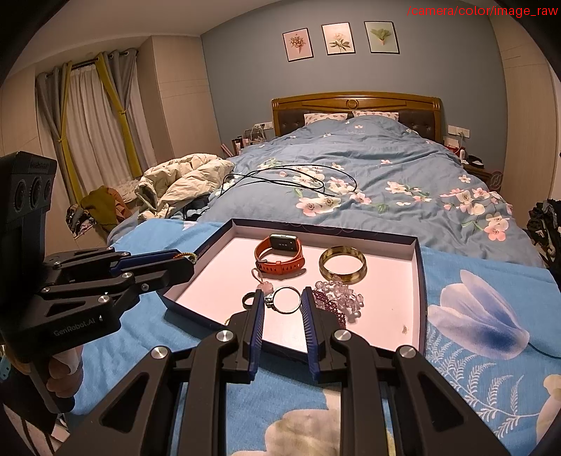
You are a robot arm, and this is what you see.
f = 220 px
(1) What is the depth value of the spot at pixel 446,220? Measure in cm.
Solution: 48.1 centimeters.
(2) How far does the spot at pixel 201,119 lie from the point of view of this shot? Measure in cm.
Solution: 232.8 centimeters.
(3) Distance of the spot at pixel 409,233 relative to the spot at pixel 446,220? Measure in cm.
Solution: 19.1 centimeters.
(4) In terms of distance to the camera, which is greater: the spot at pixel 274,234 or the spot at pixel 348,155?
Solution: The spot at pixel 348,155.
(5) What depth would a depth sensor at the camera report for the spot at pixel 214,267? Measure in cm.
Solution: 30.8 centimeters.
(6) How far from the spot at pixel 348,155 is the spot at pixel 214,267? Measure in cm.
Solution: 92.2 centimeters.
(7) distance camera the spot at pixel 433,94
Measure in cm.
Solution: 129.0 centimeters.
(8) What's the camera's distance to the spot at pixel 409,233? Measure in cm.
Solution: 43.0 centimeters.
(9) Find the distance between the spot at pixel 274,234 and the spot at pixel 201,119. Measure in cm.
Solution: 277.0 centimeters.
